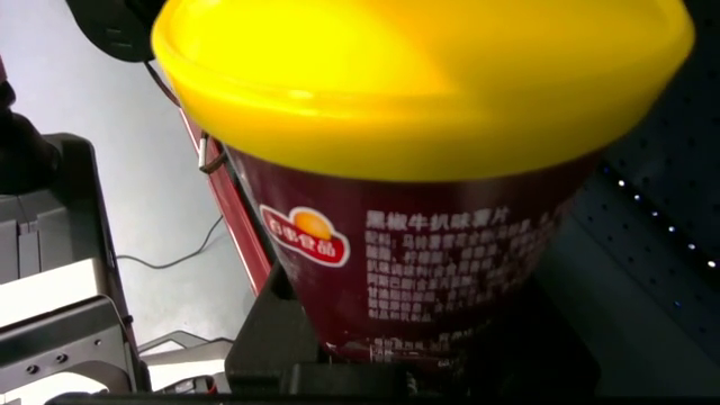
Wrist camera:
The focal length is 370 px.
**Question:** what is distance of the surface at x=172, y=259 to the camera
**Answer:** Around 1.28 meters

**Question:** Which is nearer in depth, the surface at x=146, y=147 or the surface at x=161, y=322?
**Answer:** The surface at x=161, y=322

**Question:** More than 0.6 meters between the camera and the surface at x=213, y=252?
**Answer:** Yep

